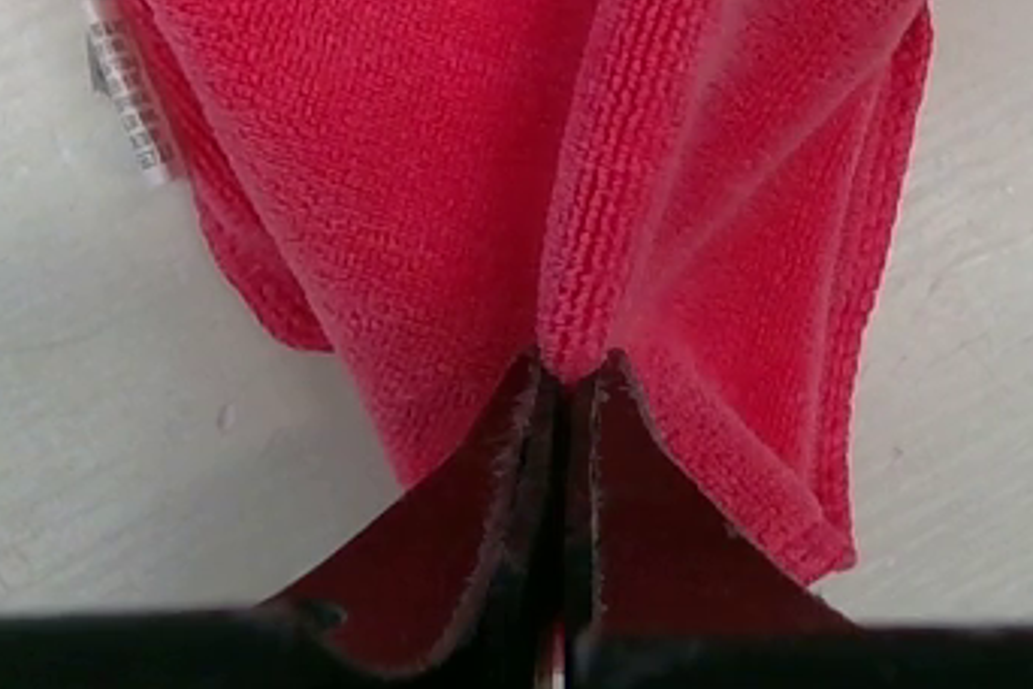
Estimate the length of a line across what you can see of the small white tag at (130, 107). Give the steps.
Actual size ≈ 2.6 cm
Edge pixels: (86, 1), (162, 182)
Size in the image = √((162 − 86)² + (182 − 1)²) = 196 px
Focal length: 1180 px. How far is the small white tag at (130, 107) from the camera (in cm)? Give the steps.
Depth = focal length × actual size / size in the image = 1180 × 2.6 / 196 = 15.7 cm
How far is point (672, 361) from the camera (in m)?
0.163
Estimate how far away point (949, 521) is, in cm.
20.5
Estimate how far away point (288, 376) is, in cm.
17.2
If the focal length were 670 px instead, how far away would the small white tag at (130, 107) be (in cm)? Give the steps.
Depth = focal length × actual size / size in the image = 670 × 2.6 / 196 = 8.9 cm
